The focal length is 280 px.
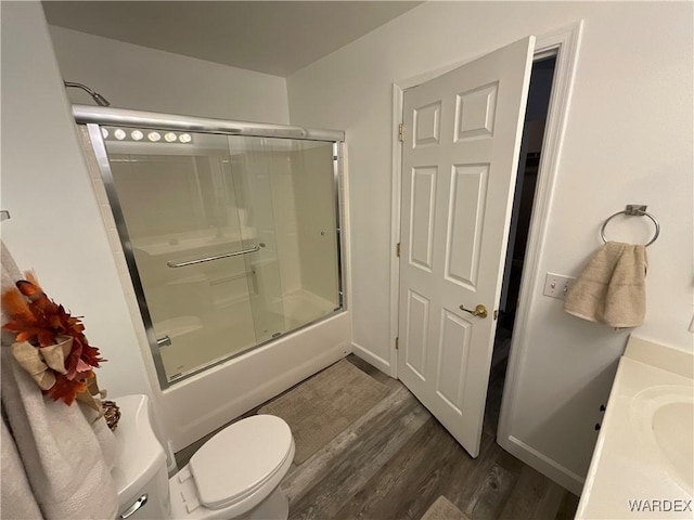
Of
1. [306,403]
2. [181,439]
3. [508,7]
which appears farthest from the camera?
[306,403]

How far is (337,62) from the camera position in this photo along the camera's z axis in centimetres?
182

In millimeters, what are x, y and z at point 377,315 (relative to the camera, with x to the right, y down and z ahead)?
(231, 418, 2072)

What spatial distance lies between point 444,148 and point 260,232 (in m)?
1.53

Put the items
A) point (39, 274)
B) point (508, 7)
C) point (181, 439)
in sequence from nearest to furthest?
1. point (39, 274)
2. point (508, 7)
3. point (181, 439)

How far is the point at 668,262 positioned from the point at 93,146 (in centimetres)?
215

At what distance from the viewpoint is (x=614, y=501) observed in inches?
22.0

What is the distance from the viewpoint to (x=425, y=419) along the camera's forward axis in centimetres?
171

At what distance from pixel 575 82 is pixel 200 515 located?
200 centimetres

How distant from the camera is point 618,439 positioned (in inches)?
26.9

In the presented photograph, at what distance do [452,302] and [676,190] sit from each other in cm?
85

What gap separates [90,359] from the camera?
0.58 m

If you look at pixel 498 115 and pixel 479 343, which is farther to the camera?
pixel 479 343

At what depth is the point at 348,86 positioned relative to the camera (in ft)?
5.90

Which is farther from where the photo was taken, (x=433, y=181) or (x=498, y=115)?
(x=433, y=181)

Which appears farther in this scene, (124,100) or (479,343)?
(124,100)

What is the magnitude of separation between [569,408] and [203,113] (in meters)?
2.82

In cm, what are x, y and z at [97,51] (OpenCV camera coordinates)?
(-145, -121, 161)

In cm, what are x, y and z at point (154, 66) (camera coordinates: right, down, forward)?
(-125, -126, 180)

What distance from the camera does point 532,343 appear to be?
50.3 inches

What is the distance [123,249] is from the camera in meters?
1.24

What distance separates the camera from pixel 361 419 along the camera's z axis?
67.8 inches

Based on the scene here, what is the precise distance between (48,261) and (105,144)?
55 centimetres
